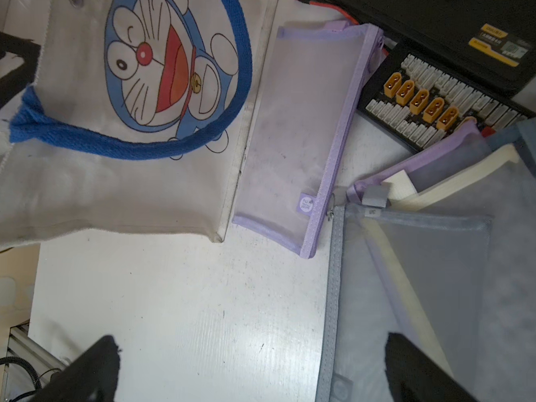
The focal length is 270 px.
L/R offset to the lilac pencil pouch seen at (323, 61) from the tips, in cm? For the lilac pencil pouch seen at (323, 61): 8.7 centimetres to the right.
Report the distance the lilac pencil pouch seen at (323, 61) lies ahead of the fingertips along the gripper's heading. Report lengths in cm. 28.1 centimetres ahead.
Please tell me how far I should go up or down in the tool frame to center on the lilac pencil pouch seen at (323, 61). Report lengths in cm. Jog 8.1 centimetres up.
